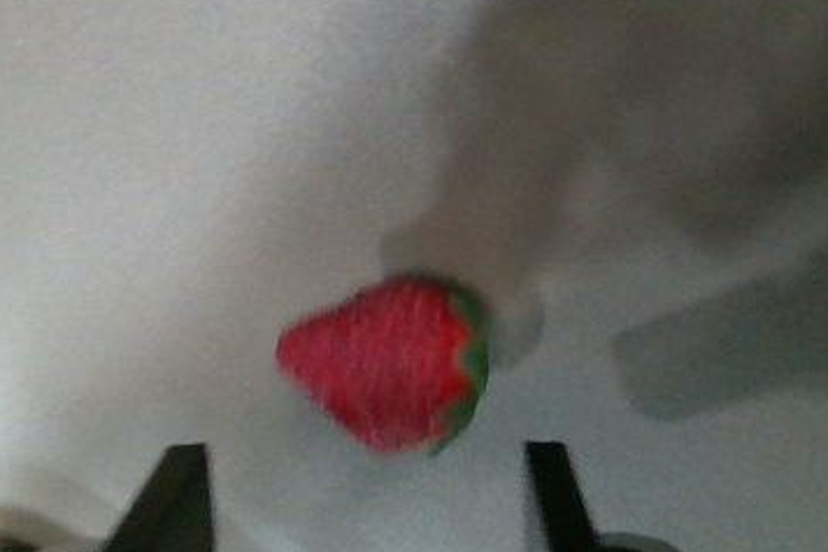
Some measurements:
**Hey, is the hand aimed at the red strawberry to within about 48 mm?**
Yep

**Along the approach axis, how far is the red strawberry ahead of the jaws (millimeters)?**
Approx. 9 mm.

